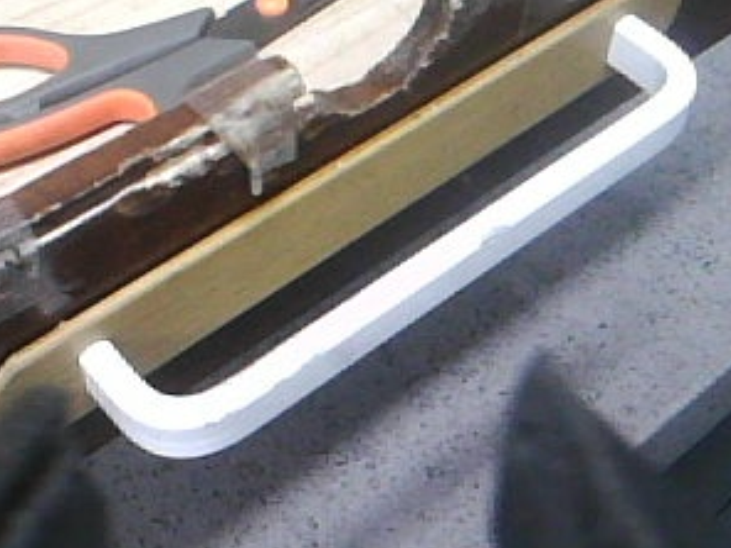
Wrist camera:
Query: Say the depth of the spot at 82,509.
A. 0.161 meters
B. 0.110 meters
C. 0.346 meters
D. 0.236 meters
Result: B
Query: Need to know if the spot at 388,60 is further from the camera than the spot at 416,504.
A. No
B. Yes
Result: A
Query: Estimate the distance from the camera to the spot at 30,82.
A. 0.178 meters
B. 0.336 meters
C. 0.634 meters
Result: B
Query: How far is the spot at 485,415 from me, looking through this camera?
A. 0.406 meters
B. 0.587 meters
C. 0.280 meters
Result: A
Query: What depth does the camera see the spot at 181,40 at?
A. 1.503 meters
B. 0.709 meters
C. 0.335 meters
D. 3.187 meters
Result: C
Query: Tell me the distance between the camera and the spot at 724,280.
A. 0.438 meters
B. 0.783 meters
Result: A
